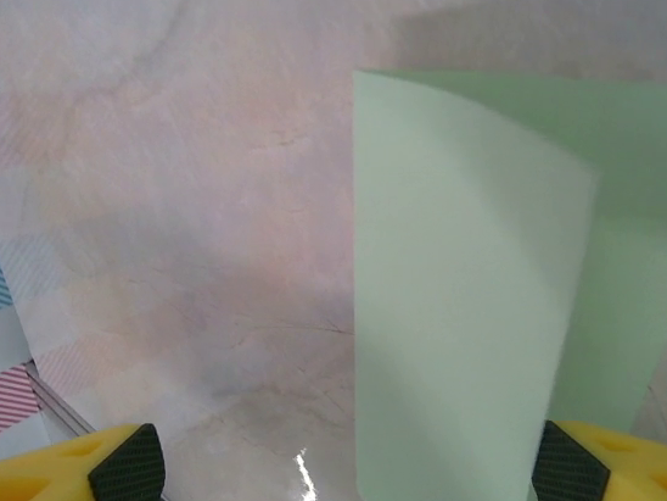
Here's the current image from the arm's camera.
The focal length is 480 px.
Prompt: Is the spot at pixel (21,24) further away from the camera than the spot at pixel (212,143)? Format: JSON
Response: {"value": true}

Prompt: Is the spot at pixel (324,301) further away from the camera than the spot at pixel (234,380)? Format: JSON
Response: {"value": false}

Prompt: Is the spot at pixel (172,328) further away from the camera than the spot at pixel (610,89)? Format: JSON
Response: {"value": true}

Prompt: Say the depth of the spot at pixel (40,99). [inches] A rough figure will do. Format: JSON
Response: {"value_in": 13}

